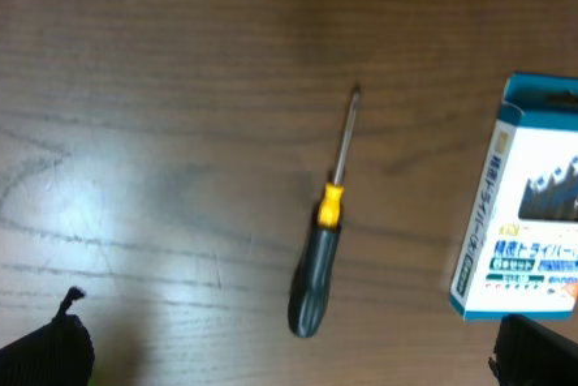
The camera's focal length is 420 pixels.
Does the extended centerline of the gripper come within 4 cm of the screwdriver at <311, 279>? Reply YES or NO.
NO
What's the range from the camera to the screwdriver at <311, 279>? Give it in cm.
24.6 cm
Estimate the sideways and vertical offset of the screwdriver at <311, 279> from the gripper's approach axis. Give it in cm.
1.2 cm right, 7.6 cm down
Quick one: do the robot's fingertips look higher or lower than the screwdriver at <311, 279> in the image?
lower
